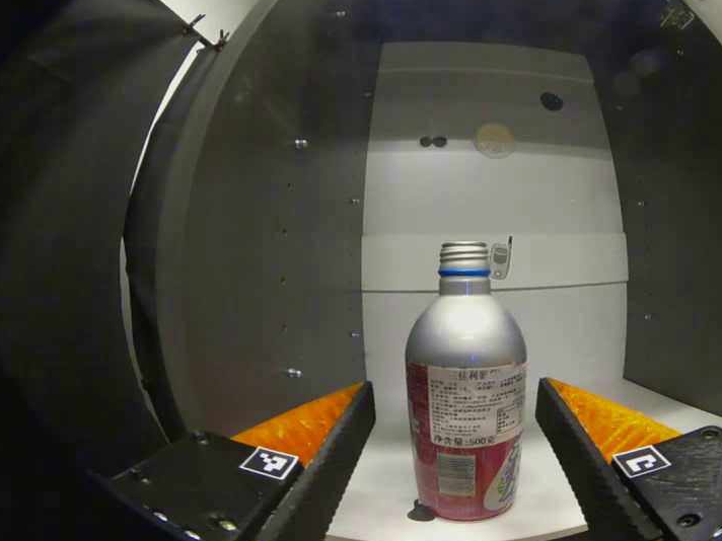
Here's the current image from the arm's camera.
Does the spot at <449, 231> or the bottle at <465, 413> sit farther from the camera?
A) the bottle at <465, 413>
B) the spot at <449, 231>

B)

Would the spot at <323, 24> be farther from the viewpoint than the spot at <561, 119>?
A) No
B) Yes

A)

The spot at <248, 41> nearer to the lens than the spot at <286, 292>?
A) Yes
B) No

A)

